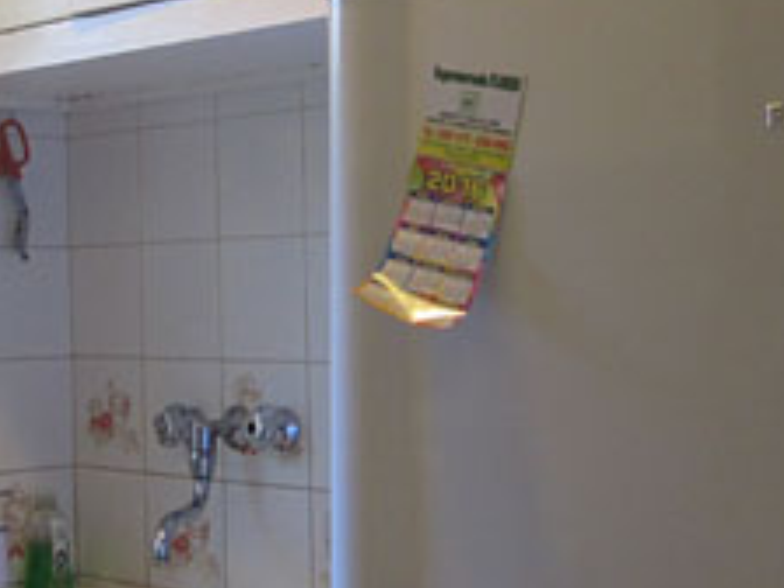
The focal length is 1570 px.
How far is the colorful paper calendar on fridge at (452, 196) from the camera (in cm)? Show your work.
Endpoints: (492, 72), (407, 325)
True span ≈ 14.7 cm
Span in pixels = √((492 - 407)² + (325 - 72)²) = 267 px
Depth = focal length × true span / span in pixels = 1570 × 14.7 / 267 = 86.4 cm
